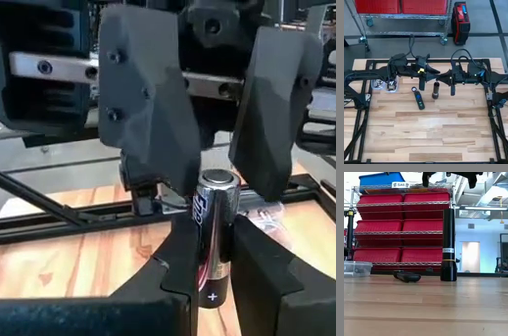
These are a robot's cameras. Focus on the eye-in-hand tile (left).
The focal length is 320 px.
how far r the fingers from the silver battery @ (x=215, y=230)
The gap is 0.8 cm.
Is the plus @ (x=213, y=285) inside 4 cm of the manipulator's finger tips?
yes
